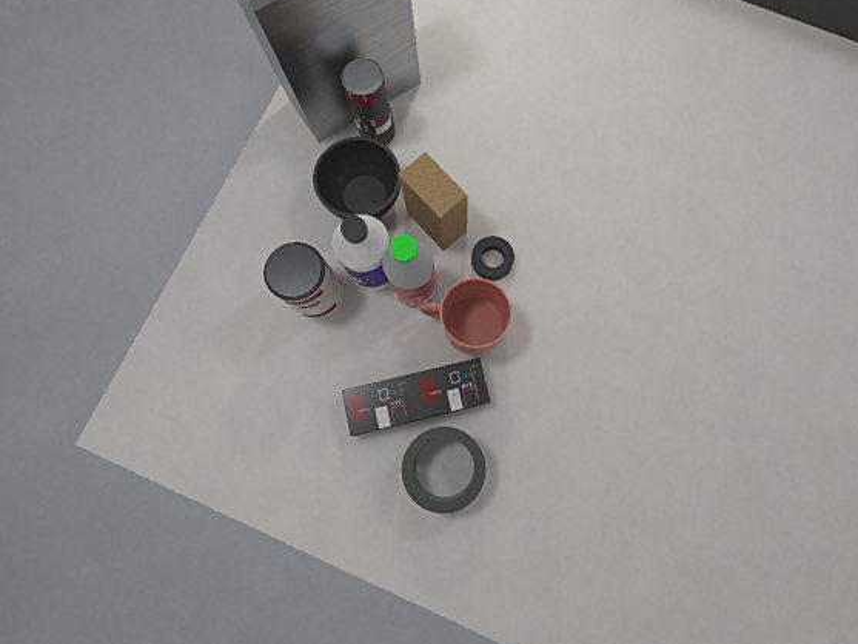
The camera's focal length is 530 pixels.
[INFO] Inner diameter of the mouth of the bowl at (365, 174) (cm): 11
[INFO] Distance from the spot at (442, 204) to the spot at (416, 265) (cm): 9
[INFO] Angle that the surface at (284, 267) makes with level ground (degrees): 0
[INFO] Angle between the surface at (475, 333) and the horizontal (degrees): 0
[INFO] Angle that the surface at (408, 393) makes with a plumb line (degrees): 90
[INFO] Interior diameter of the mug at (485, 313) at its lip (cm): 8
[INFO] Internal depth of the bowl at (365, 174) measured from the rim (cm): 6
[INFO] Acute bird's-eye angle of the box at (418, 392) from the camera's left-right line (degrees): 13
